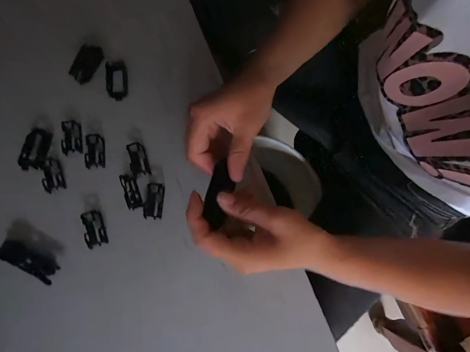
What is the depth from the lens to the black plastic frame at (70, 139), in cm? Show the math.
Edges: (70, 119), (72, 152)
Actual size across the line of sight ~ 3.9 cm
Size in pixels = sqrt((72 - 70)**2 + (152 - 119)**2) = 33 px
Focal length ~ 260 px
Depth = focal length * actual size / size in pixels = 260 * 3.9 / 33 = 30.7 cm
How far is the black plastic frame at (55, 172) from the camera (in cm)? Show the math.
Edges: (47, 157), (55, 190)
Actual size across the line of sight ~ 3.9 cm
Size in pixels = sqrt((55 - 47)**2 + (190 - 157)**2) = 34 px
Depth = focal length * actual size / size in pixels = 260 * 3.9 / 34 = 29.8 cm
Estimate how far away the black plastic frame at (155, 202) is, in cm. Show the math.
Edges: (157, 183), (153, 218)
Actual size across the line of sight ~ 4.1 cm
Size in pixels = sqrt((157 - 153)**2 + (218 - 183)**2) = 35 px
Depth = focal length * actual size / size in pixels = 260 * 4.1 / 35 = 30.5 cm
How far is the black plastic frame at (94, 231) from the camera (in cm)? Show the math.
Edges: (91, 209), (99, 246)
Actual size across the line of sight ~ 4.1 cm
Size in pixels = sqrt((99 - 91)**2 + (246 - 209)**2) = 38 px
Depth = focal length * actual size / size in pixels = 260 * 4.1 / 38 = 28.1 cm
